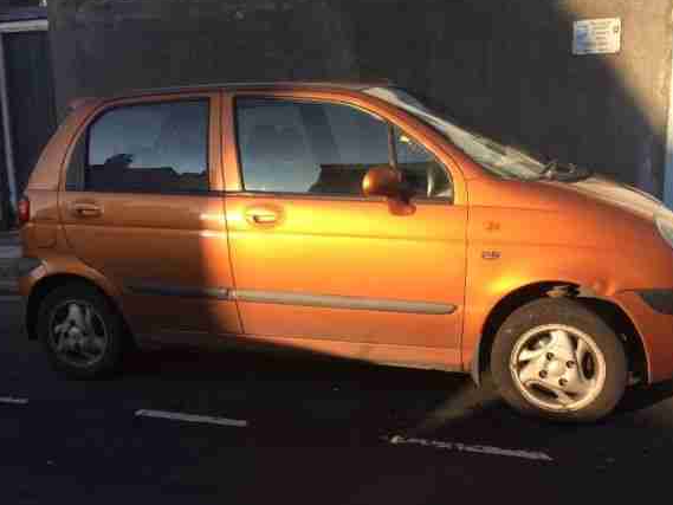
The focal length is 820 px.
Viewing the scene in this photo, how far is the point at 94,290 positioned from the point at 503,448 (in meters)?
2.76

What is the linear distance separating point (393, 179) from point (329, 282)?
68 cm

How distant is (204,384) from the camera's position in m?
5.14

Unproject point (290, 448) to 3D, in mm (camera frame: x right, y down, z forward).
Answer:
(-233, 993, 4124)

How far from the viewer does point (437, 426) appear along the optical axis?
4325 mm

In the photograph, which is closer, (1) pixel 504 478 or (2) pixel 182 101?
(1) pixel 504 478

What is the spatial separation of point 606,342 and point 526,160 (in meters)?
1.33

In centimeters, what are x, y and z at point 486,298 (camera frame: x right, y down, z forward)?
(78, 24, 421)

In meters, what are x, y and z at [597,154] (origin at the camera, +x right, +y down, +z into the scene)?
(2.62, -0.98, 8.18)

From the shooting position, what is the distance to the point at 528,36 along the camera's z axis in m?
8.20

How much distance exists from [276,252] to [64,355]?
1.75 m

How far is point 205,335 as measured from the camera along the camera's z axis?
493 centimetres

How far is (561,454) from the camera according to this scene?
3891 mm

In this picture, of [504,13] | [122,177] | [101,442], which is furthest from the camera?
[504,13]

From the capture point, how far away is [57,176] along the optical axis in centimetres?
521

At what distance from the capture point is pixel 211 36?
9501mm

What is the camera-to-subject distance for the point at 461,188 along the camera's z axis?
13.9ft

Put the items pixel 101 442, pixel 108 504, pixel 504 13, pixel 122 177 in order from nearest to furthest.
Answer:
pixel 108 504
pixel 101 442
pixel 122 177
pixel 504 13

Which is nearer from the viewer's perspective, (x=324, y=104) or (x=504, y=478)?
(x=504, y=478)

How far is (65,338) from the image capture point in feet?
17.4

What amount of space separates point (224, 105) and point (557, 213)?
6.64 ft

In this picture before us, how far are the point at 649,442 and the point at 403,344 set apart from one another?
1.32 m

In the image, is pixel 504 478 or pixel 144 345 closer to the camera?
pixel 504 478
